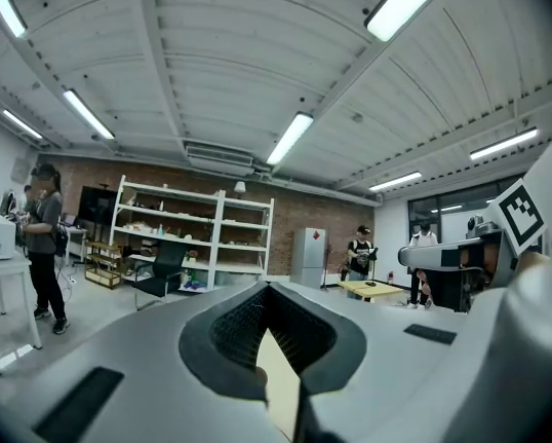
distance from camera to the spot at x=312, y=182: 4.14 metres
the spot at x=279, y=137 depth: 2.29 metres
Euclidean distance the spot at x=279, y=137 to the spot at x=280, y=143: 0.53 metres
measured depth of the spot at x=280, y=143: 1.88 metres
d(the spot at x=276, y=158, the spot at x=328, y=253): 2.91 metres
